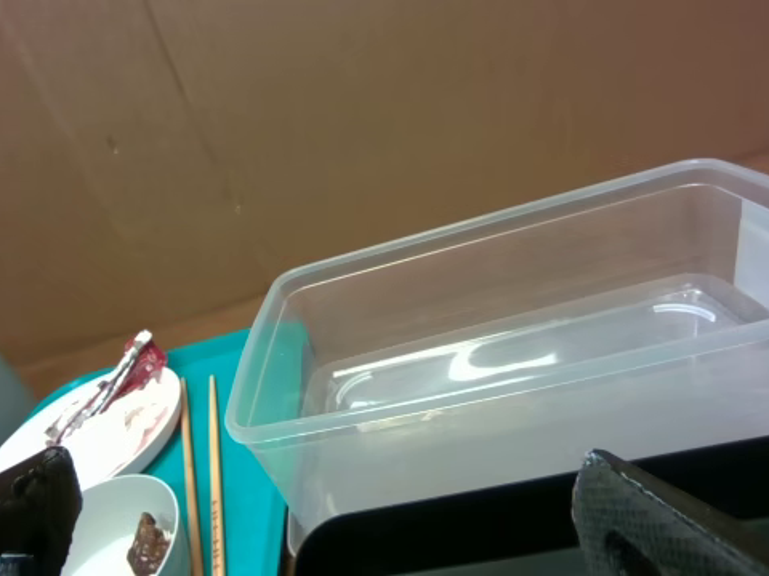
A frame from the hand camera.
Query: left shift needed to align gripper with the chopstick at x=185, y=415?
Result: yes
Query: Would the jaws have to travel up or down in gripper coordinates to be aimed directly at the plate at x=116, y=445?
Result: In the tool frame, the vertical direction toward the plate at x=116, y=445 is down.
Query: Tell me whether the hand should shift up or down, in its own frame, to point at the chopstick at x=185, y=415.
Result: For pointing at the chopstick at x=185, y=415, the required vertical shift in the gripper's frame is down.
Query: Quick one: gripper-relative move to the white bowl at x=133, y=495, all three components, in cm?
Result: It needs 12.3 centimeters to the left, 18.9 centimeters down and 17.4 centimeters forward.
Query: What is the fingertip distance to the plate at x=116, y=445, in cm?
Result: 40.8 centimeters in a straight line.
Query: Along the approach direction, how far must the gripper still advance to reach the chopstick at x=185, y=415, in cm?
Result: 29.4 centimeters ahead.
